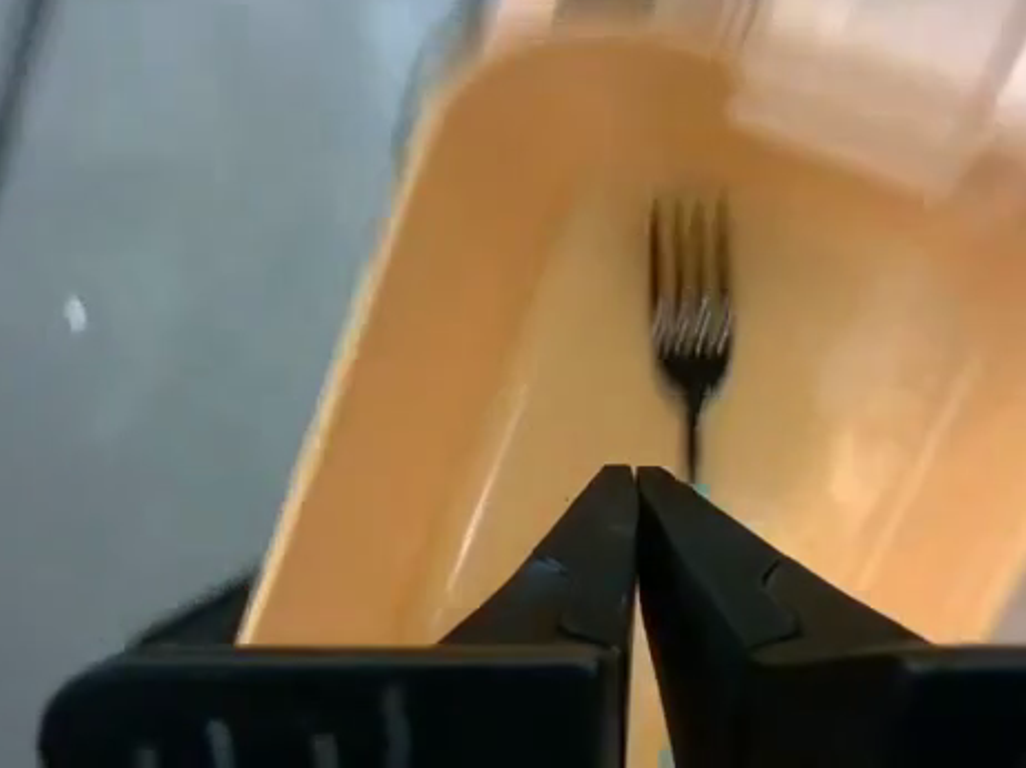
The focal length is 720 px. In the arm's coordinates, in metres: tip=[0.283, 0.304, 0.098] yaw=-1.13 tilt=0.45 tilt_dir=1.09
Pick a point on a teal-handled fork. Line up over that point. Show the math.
Teal-handled fork: pixel (691, 334)
Where the gripper would land: (709, 443)
Gap right in the image ≈ -0.004 m
Gap up in the image ≈ 0.031 m
Image right, in the arm's axes = (cos(yaw), sin(yaw)) = (cos(-1.13), sin(-1.13)) = (0.427, -0.904)
Image up, in the arm's axes = (-sin(yaw), cos(yaw)) = (0.904, 0.427)
Move = gap right × image right + gap up × image up = -0.004 × (0.427, -0.904) + 0.031 × (0.904, 0.427) = (0.026, 0.017) m
Goal = tip + move = (0.283, 0.304) + (0.026, 0.017) = (0.309, 0.321) m
Distance to move = √(0.026² + 0.017²) = 0.031 m
Already lined up (within 0.02 m)? 0.031 ≥ 0.02, so no
